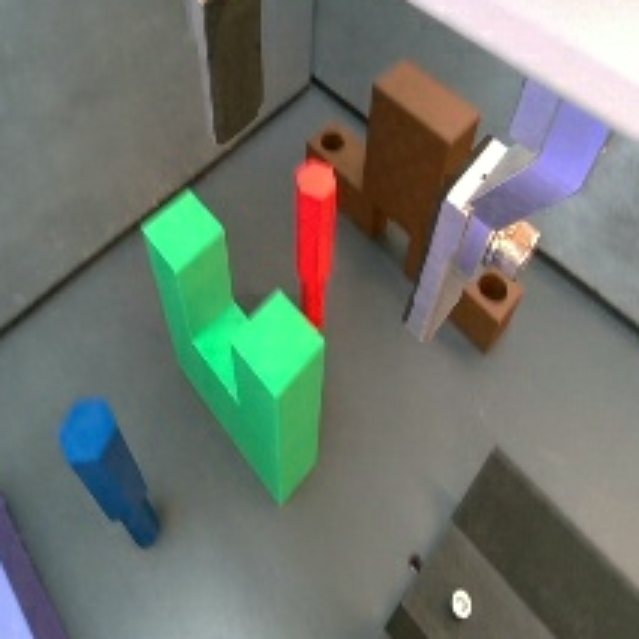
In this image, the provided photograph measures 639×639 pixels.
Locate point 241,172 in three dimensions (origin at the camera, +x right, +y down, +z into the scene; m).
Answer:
(-0.067, -0.094, 0.396)

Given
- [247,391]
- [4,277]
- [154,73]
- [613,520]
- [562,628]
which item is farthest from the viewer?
[154,73]

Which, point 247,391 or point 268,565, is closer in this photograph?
point 247,391

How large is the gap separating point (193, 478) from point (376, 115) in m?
0.204

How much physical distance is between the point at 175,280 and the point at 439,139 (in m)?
0.159

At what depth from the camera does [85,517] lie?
264 millimetres

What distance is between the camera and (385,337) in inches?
12.91

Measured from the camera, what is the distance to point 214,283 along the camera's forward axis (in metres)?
0.247

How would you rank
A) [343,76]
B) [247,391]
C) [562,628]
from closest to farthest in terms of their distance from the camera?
[247,391] < [562,628] < [343,76]

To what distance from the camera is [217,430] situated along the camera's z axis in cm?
29.2

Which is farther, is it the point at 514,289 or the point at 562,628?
the point at 514,289

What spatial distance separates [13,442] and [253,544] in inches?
6.23

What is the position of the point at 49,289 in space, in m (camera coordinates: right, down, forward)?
(-0.194, -0.016, 0.325)

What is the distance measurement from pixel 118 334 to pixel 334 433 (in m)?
0.157

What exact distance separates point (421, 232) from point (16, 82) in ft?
0.939

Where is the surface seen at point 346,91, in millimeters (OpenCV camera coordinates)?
(25, -160, 435)

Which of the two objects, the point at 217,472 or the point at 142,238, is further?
the point at 142,238

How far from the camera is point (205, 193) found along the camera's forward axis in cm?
38.3

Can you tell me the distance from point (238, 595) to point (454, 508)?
12.7cm

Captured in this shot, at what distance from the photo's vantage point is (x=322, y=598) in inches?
9.98

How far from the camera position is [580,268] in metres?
0.348

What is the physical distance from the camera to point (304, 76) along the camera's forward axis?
1.437ft

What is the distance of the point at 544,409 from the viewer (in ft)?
1.017
